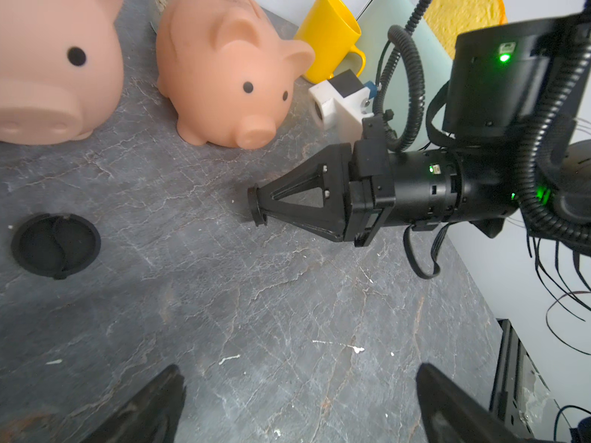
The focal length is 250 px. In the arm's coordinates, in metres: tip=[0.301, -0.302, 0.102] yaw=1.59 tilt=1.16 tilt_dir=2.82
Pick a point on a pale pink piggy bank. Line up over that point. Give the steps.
Pale pink piggy bank: at (32, 64)
Where the gripper would land: (206, 383)
Gap right in the image ~ -0.122 m
Gap up in the image ~ 0.103 m
Image right, in the arm's axes = (cos(yaw), sin(yaw)) = (cos(1.59), sin(1.59)) = (-0.019, 1.000)
Image up, in the arm's axes = (-sin(yaw), cos(yaw)) = (-1.000, -0.019)
Move = gap right * image right + gap up * image up = -0.122 * (-0.019, 1.000) + 0.103 * (-1.000, -0.019) = (-0.101, -0.124) m
Target = tip + move = (0.301, -0.302) + (-0.101, -0.124) = (0.200, -0.426) m
Distance to move = sqrt((-0.101)**2 + (-0.124)**2) = 0.160 m
Lined up to begin with (within 0.02 m)? 0.160 >= 0.02, so no
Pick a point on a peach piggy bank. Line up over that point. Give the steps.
Peach piggy bank: at (230, 69)
Where the gripper would land: (206, 383)
Gap right in the image ~ -0.048 m, after correcting for the viewing angle (in raw pixels, the point is right of the landing spot)
Gap up in the image ~ 0.172 m
Image right, in the arm's axes = (cos(yaw), sin(yaw)) = (cos(1.59), sin(1.59)) = (-0.019, 1.000)
Image up, in the arm's axes = (-sin(yaw), cos(yaw)) = (-1.000, -0.019)
Move = gap right * image right + gap up * image up = -0.048 * (-0.019, 1.000) + 0.172 * (-1.000, -0.019) = (-0.171, -0.051) m
Target = tip + move = (0.301, -0.302) + (-0.171, -0.051) = (0.130, -0.353) m
Distance to move = sqrt((-0.171)**2 + (-0.051)**2) = 0.178 m
Lined up to begin with (within 0.02 m)? 0.178 >= 0.02, so no
